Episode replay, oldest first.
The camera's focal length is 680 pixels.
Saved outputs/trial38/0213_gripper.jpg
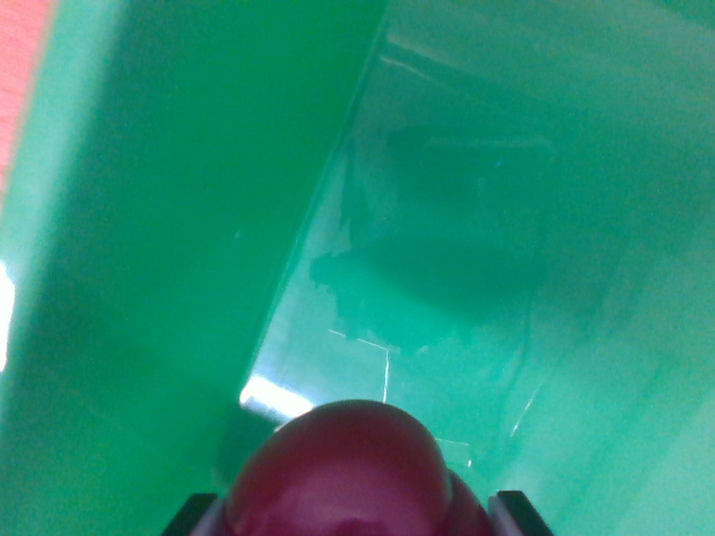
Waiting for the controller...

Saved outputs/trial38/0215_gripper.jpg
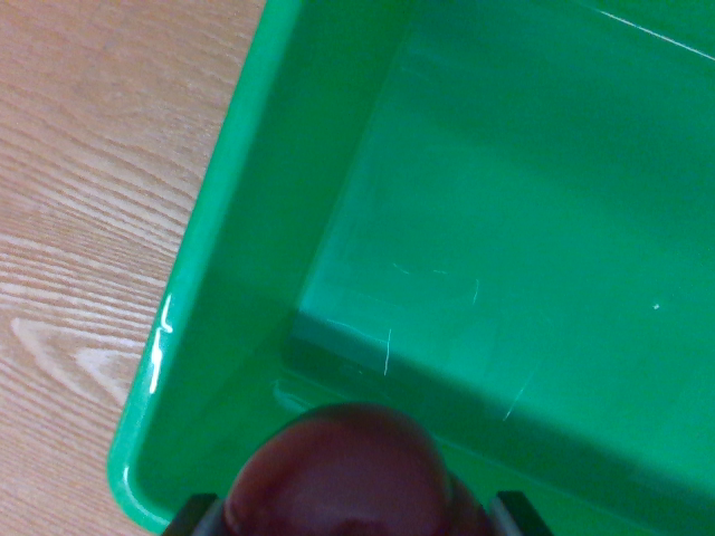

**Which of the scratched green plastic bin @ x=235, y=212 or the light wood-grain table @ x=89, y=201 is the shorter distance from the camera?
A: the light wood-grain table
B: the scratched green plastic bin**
B

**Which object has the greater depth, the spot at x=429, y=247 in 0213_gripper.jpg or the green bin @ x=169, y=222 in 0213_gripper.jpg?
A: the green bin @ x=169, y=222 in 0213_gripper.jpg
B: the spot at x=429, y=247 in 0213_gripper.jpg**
B

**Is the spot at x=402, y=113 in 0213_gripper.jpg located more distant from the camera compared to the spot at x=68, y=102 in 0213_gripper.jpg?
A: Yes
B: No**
A

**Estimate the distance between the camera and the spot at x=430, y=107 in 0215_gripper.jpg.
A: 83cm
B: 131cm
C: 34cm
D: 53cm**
C

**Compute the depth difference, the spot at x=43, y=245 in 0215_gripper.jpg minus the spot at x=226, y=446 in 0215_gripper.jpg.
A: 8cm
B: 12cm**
A

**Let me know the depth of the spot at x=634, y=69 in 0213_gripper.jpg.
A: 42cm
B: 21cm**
B

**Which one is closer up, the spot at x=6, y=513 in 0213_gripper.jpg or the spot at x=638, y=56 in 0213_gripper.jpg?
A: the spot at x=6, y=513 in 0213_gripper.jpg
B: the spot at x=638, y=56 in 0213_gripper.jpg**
A

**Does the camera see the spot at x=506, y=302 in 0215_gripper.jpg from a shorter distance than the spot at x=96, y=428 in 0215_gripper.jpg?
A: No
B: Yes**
B

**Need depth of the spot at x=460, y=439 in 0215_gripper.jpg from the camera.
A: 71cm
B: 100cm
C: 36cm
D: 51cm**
C

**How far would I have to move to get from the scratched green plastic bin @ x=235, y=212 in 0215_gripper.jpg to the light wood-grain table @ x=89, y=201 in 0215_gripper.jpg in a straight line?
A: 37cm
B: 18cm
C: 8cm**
B

